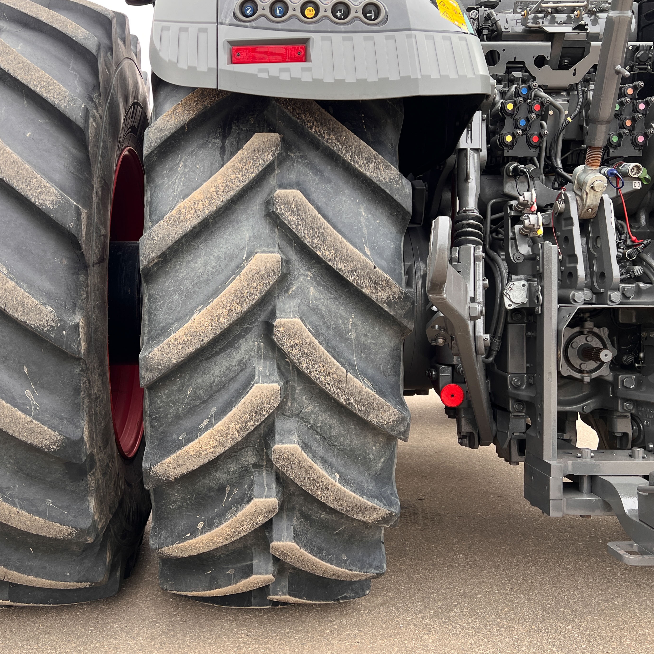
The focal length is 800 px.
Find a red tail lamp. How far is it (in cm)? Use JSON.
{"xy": [267, 53], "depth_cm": 197.1}
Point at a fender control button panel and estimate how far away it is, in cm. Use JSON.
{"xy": [311, 11], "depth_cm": 199.7}
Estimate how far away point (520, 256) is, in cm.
279.7
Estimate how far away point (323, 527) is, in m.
2.14
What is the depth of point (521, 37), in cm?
299.0
